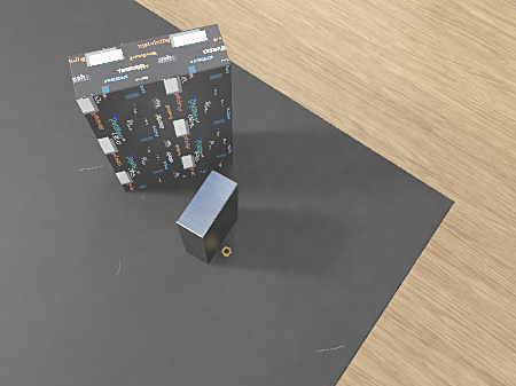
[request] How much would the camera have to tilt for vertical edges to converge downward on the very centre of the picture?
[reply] 23 deg
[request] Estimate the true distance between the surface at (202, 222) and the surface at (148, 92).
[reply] 0.130m
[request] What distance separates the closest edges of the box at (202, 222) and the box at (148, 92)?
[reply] 0.047m
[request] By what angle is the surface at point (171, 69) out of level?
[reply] 0 deg
